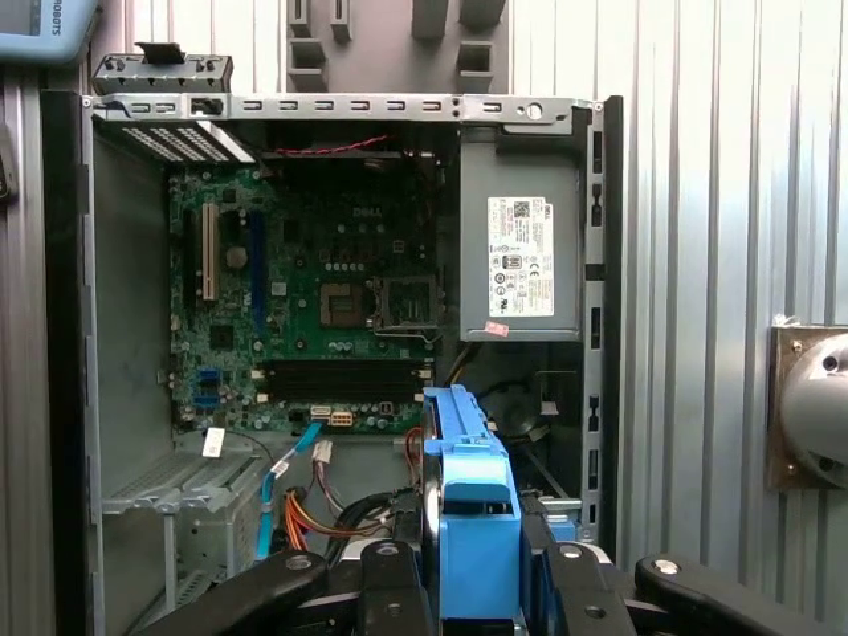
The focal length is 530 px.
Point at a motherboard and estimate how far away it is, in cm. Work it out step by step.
Location: (308, 301)
Edge pixels: (171, 296), (441, 296)
Size in the image = 441 - 171 = 270 px
Actual size ≈ 24.7 cm
Depth = focal length × actual size / size in the image = 530 × 24.7 / 270 = 48.5 cm
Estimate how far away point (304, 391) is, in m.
0.478
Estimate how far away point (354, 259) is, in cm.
47.8
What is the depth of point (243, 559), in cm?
38.6
